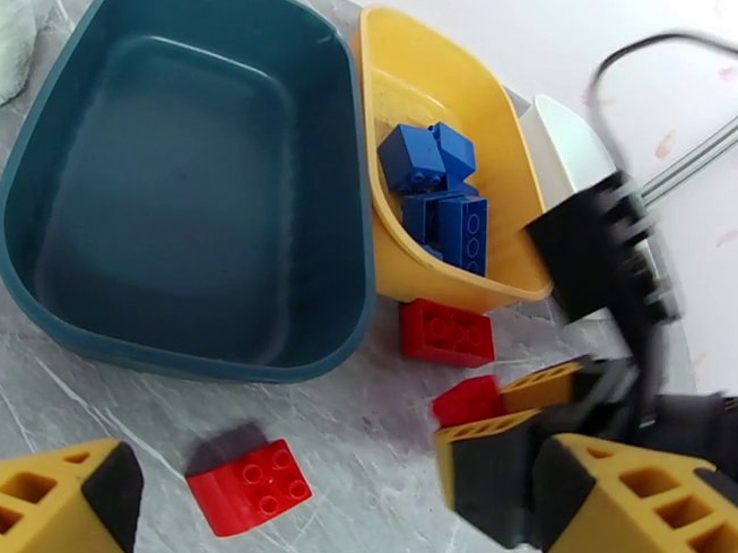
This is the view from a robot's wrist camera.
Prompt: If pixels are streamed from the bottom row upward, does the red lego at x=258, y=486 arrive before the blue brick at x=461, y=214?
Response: yes

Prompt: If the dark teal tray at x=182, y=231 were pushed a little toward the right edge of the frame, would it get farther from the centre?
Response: no

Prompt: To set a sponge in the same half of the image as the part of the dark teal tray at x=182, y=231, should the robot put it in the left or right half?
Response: left

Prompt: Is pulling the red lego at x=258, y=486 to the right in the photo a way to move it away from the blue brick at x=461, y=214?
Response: no

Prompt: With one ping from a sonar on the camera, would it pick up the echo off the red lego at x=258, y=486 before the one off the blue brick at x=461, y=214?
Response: yes

